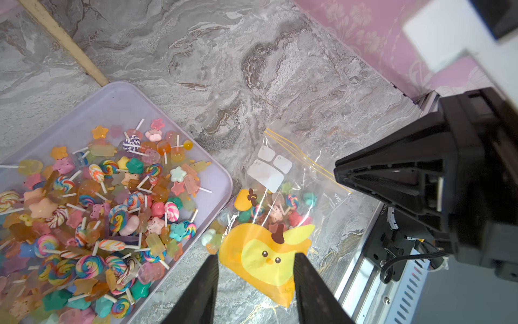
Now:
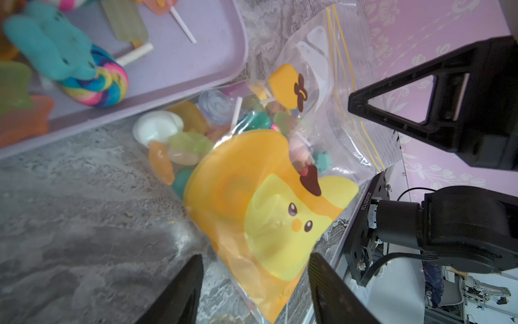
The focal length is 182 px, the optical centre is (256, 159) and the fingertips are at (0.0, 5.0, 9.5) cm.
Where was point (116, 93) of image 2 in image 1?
[193, 232]
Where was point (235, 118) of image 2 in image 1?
[229, 223]
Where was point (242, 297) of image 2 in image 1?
[265, 295]
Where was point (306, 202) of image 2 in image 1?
[273, 248]
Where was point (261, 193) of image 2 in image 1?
[246, 250]
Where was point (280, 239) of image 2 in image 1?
[262, 268]
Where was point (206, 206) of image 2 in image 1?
[226, 261]
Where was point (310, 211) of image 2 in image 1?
[276, 253]
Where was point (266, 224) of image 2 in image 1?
[252, 263]
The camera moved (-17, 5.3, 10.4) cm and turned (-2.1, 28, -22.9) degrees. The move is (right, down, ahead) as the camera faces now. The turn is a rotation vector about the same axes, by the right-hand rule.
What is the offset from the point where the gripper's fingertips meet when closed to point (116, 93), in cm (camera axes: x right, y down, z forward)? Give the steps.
Same point in image 1: (193, 232)
Lens distortion: small, but non-square pixels can throw off triangulation
Depth by eye ≈ 8.4 cm
Right of the camera ≈ -6.4 cm
Down from the camera ≈ -2.8 cm
From the fingertips = (right, down, depth) - fingertips = (-6.4, -2.8, 8.4) - (0.0, 5.0, 9.5) = (-6.4, -7.8, -1.1) cm
Between the fingers? no
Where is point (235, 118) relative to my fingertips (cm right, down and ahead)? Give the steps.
Same point in image 1: (229, 223)
Lens distortion: small
Corrected for the turn = (229, 223) rotated by (2.1, -28, 22.9) degrees = (95, 191)
Parallax in x = 95 - 235 = -140 px
Pixels from centre = 95 - 256 = -161 px
Depth = (focal length × move right - pixels from centre × move ahead) / parallax = (182 × (-17) - (-161) × 10.4) / (-140) = (-3094 - (-1674.4)) / (-140) = -1419.6 / (-140) = 10.1 cm
Right of the camera ≈ -1.2 cm
Down from the camera ≈ -2.1 cm
From the fingertips = (right, down, depth) - fingertips = (-1.2, -2.1, 10.1) - (0.0, 5.0, 9.5) = (-1.2, -7.1, 0.6) cm
Between the fingers? no
